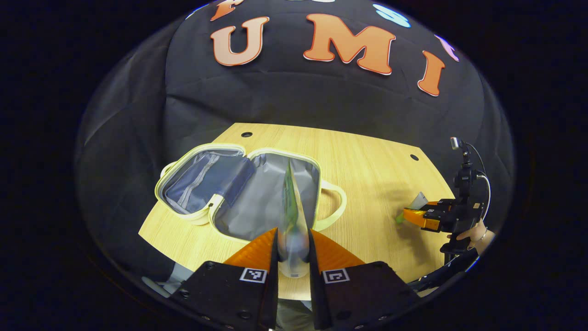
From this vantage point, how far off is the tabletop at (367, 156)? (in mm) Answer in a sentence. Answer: I'd estimate 574 mm.
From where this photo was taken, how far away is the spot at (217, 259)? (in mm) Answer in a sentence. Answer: It's roughly 236 mm from the lens.
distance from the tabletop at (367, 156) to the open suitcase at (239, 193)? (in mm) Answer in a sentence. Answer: It's about 525 mm.
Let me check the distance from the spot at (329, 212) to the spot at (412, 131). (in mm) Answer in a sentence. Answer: The distance is about 722 mm.
